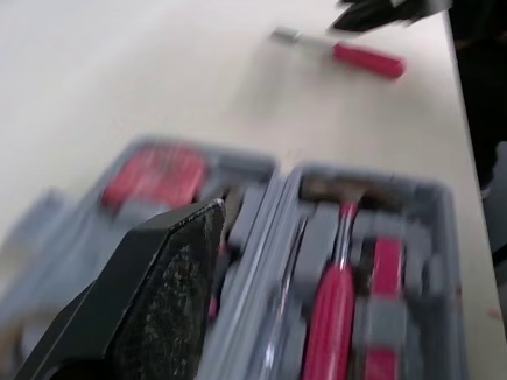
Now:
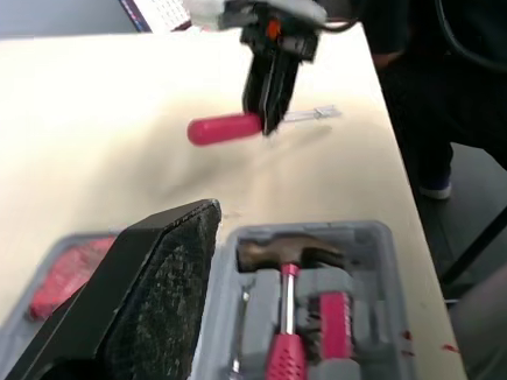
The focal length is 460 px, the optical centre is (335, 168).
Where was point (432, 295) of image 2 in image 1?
[484, 262]
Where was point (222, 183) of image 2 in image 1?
[289, 122]
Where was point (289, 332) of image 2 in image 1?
[342, 265]
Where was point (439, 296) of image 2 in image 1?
[490, 265]
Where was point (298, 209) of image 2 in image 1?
[361, 159]
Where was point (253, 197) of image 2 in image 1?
[318, 140]
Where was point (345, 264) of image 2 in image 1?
[403, 214]
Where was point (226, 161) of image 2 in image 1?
[295, 103]
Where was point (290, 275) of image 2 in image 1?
[349, 214]
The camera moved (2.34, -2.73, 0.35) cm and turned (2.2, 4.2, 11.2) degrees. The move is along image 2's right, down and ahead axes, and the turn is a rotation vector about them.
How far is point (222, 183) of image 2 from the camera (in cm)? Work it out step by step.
Match in image 1: (289, 122)
Lens distortion: small
Corrected for the turn = (289, 122) rotated by (-2.2, -4.2, -11.2) degrees = (249, 152)
Disparity in y = 152 - 183 = -31 px
Pixels from centre = 152 - 168 = -16 px
Depth = (focal length * move down - pixels from centre * move ahead) / disparity = (460 * (-2.73) - (-16) * 0.35) / (-31) = (-1255.8 - (-5.6)) / (-31) = -1250.2 / (-31) = 40.3 cm
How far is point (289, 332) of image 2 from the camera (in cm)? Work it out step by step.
Match in image 1: (342, 265)
Lens distortion: small
Corrected for the turn = (342, 265) rotated by (-2.2, -4.2, -11.2) degrees = (329, 284)
Disparity in y = 284 - 332 = -48 px
Pixels from centre = 284 - 168 = 116 px
Depth = (focal length * move down - pixels from centre * move ahead) / disparity = (460 * (-2.73) - 116 * 0.35) / (-48) = (-1255.8 - 40.6) / (-48) = -1296.4 / (-48) = 27.0 cm
